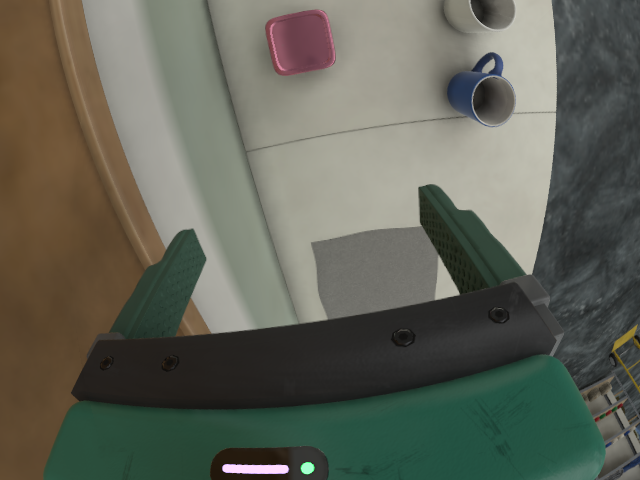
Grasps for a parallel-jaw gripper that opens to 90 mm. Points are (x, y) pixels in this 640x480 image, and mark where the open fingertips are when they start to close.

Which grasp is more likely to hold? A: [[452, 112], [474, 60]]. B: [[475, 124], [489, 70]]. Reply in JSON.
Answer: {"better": "B", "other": "slips"}

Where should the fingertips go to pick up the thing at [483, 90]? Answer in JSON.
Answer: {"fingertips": [[477, 125], [489, 70]]}

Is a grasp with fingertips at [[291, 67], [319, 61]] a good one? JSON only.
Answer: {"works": false, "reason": "too_narrow"}

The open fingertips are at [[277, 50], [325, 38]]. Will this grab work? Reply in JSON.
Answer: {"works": false, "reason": "too_narrow"}

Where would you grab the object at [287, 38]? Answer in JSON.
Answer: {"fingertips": [[266, 51], [336, 37]]}

